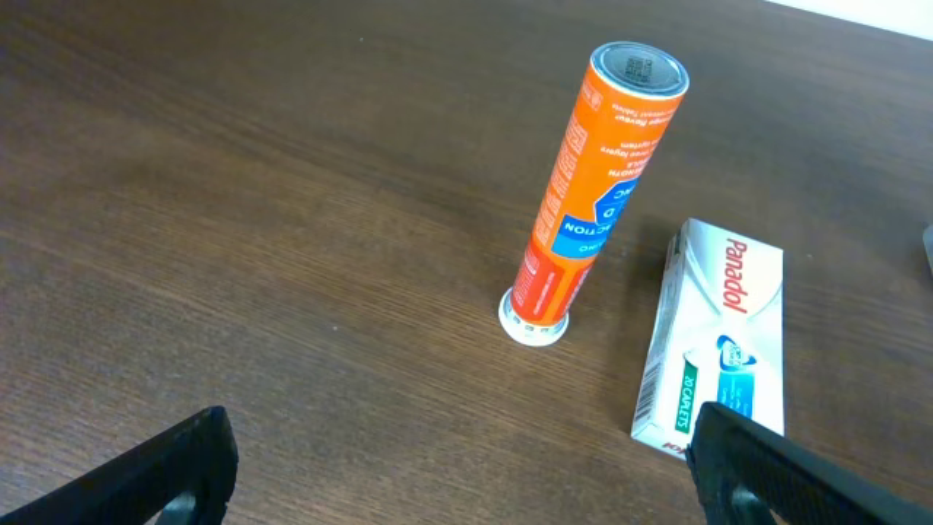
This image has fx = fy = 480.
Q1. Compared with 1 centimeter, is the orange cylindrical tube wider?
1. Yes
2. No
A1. 1

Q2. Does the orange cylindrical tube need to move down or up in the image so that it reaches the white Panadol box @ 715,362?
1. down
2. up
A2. 1

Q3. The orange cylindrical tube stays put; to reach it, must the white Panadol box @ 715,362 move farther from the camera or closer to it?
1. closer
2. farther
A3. 1

